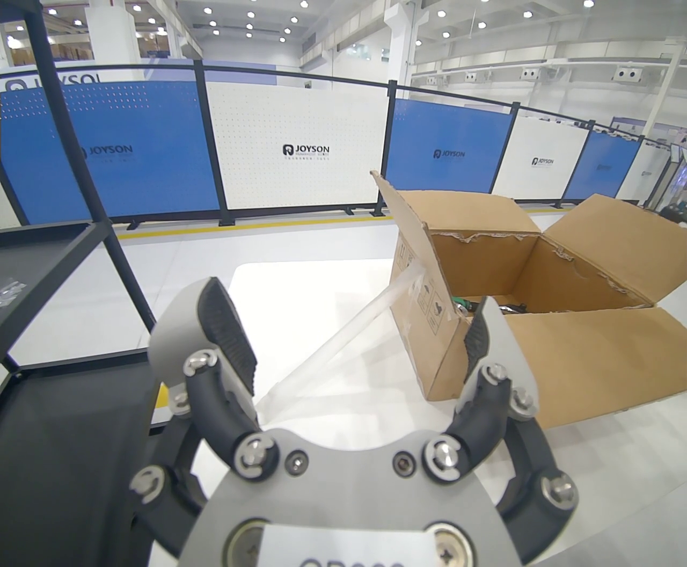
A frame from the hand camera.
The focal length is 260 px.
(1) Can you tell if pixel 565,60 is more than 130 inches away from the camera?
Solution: yes
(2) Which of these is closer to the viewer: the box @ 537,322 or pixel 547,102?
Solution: box @ 537,322
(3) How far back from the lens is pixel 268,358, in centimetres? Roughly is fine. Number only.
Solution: 41
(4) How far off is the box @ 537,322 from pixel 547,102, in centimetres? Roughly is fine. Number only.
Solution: 641
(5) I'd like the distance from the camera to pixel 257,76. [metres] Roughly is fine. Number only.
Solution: 1.81
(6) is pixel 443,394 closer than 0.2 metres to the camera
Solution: no
